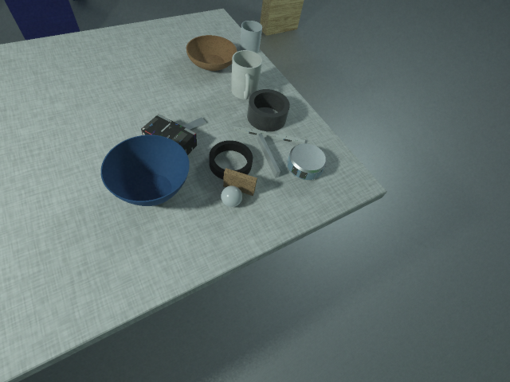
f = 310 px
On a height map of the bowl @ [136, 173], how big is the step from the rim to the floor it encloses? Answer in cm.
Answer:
About 7.6 cm
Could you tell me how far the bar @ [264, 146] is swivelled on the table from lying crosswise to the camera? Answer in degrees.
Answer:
About 70 deg
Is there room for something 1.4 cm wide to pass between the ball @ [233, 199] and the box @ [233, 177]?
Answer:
No
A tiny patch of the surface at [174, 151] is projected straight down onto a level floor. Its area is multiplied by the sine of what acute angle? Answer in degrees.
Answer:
About 21 deg
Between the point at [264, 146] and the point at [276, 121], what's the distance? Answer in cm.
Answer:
About 7.7 cm
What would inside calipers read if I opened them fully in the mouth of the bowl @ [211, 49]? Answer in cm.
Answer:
About 13.3 cm
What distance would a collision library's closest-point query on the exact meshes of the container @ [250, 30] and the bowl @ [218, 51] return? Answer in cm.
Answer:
About 4.3 cm
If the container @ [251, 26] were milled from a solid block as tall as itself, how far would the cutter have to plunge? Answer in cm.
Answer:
About 6.8 cm
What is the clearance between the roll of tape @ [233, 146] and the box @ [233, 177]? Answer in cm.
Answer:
About 0.6 cm
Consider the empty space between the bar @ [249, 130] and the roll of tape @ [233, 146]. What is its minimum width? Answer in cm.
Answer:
About 5.4 cm
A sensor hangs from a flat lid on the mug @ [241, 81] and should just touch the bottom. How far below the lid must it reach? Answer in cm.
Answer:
About 8.8 cm
